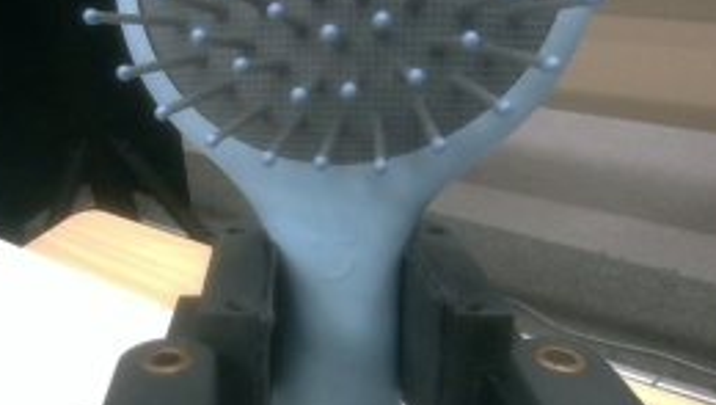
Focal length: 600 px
Is the point at (640, 95) more in the foreground than the point at (356, 271)?
Answer:
No
How far back from the lens is the point at (461, 73)? Report lengths in inches.
Answer:
About 3.4 inches
Checking: how far is the point at (483, 28) from my camera right now? Report lengths in inches.
Answer:
About 3.4 inches
How far is the point at (251, 78) from where the picture was taken? Report lengths in inches.
Answer:
About 3.4 inches
Is it the case that the point at (541, 158) is closer to the camera than the point at (433, 56)?
Answer:
No
What distance is there between the point at (541, 158) and the point at (251, 78)? Report lengths in inches.
Answer:
About 80.4 inches
